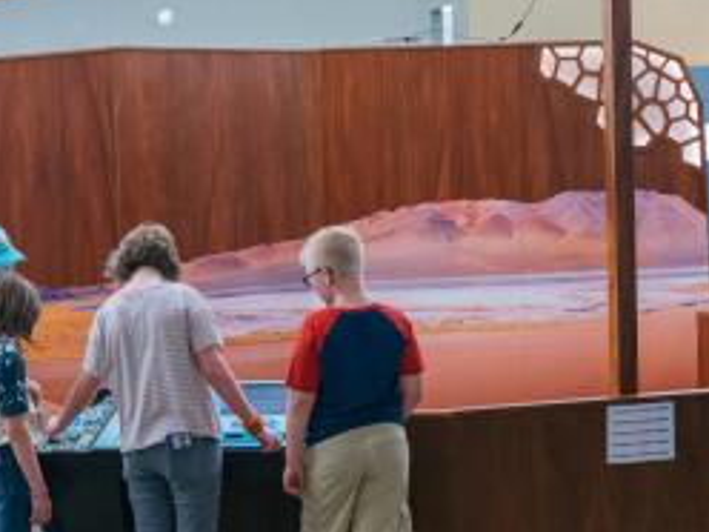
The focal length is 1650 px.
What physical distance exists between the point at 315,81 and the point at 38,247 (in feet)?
5.04

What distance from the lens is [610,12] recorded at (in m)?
6.00

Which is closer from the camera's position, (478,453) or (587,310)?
(478,453)

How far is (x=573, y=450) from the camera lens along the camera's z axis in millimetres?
5943

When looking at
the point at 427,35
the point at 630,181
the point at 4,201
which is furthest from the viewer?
the point at 427,35

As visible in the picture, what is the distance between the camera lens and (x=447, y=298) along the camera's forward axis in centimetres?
813

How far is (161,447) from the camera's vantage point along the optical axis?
5126 mm

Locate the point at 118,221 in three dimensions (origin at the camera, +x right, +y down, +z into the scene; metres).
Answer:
(-1.07, -0.20, 7.46)

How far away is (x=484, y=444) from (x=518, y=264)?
8.10ft

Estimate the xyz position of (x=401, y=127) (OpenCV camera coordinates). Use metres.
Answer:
(0.23, -0.67, 7.99)

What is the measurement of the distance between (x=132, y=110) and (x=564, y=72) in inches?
86.3

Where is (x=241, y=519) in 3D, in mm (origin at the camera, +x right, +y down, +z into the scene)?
(-400, 895, 5808)

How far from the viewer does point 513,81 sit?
817cm

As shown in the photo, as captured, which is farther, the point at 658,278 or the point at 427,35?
the point at 427,35

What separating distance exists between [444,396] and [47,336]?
78.1 inches

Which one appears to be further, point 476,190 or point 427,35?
point 427,35

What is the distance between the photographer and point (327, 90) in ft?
25.8

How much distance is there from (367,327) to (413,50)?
321 cm

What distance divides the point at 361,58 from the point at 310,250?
2.93m

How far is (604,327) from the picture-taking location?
8.29 m

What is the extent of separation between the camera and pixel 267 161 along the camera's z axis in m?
7.73

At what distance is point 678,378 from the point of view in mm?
8445

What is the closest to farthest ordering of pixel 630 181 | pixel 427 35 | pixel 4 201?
pixel 630 181
pixel 4 201
pixel 427 35
